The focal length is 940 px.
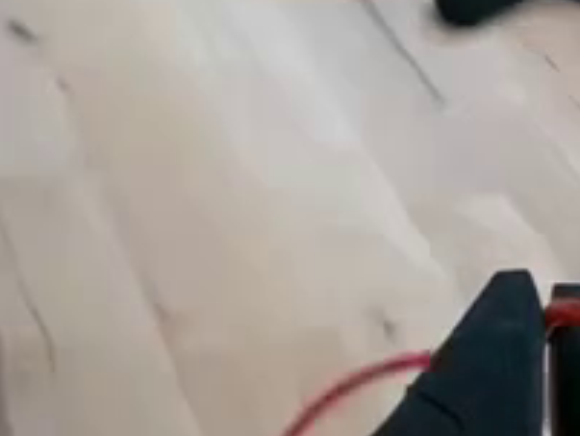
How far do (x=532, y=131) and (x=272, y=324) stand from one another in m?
0.16

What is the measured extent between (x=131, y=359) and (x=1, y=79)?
9.3 centimetres

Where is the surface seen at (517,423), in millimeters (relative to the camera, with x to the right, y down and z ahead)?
(17, 15, 70)

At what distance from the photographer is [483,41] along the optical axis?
378mm

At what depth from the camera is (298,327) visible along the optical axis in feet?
0.76

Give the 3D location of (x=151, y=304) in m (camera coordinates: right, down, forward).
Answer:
(-0.030, 0.019, 0.223)

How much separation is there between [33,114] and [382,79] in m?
0.12

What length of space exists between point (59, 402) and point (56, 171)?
0.218 ft

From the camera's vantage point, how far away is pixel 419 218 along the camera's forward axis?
0.916 ft

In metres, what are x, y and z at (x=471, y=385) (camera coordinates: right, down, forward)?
(0.015, 0.014, 0.076)

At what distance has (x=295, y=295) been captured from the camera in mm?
240

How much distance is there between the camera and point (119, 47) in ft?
0.94

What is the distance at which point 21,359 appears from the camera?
202 mm

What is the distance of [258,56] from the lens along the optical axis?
311 millimetres

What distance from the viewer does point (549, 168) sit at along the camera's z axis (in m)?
0.33

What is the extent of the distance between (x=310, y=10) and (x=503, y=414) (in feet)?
0.95

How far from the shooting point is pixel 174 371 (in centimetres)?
21.2
